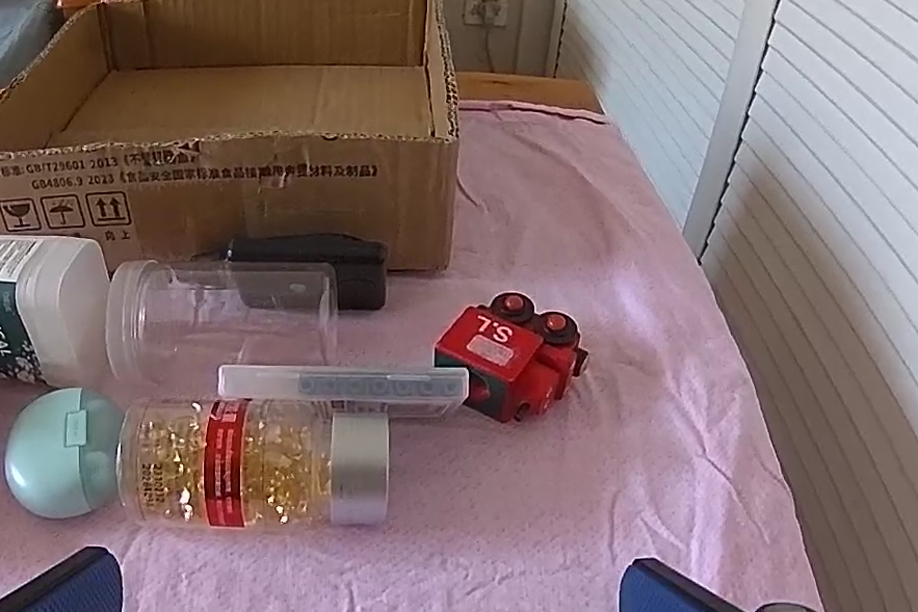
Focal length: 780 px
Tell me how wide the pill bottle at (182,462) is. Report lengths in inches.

1.7in, roughly.

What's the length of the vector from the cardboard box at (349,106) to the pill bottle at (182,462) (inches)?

The distance is about 12.6in.

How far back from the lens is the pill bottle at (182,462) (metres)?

About 0.254m from the camera.

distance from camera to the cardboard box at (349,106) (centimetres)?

Maybe 49.0cm.

